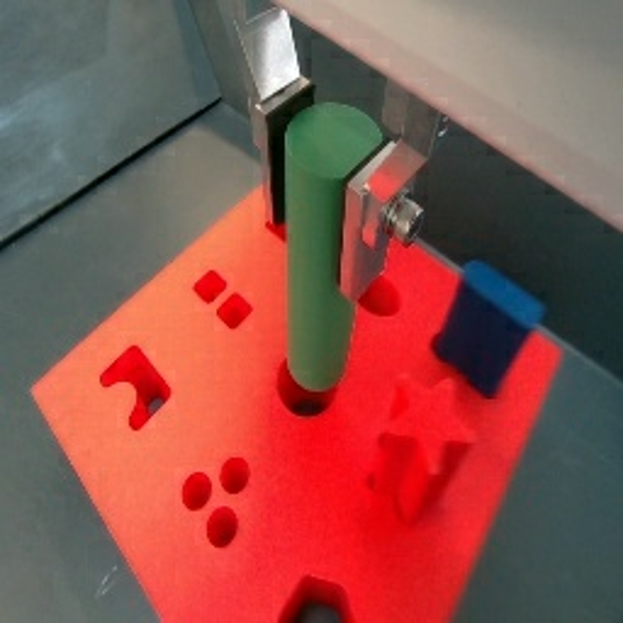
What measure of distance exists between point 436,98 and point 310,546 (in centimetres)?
16.0

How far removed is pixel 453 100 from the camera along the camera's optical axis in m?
0.071

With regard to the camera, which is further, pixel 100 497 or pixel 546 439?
pixel 546 439

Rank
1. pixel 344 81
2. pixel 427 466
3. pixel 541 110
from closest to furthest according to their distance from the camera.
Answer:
pixel 541 110 → pixel 427 466 → pixel 344 81

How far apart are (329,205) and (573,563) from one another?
22.6cm

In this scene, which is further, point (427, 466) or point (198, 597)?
point (198, 597)

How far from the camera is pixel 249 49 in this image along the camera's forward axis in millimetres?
122

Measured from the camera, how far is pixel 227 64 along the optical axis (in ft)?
1.447

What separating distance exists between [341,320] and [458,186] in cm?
20.3

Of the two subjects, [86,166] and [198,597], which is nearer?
[198,597]

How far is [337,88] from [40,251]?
301mm

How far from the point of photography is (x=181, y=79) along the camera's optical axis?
0.444 m

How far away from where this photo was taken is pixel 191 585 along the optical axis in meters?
0.173

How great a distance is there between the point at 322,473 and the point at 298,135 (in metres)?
0.130

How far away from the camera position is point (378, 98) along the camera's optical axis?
13.15 inches

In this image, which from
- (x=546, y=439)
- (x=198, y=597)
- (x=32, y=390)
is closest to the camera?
(x=198, y=597)

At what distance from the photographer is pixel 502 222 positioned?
0.299 m

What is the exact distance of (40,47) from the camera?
0.374m

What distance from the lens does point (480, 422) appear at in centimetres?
21.0

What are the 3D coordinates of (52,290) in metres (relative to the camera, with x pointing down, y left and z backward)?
(-0.013, 0.219, -0.326)

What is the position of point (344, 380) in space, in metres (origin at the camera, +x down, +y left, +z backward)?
(0.031, -0.023, -0.224)

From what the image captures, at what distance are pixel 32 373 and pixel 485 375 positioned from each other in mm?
318

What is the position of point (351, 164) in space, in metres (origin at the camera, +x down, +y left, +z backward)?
(-0.035, -0.015, -0.120)
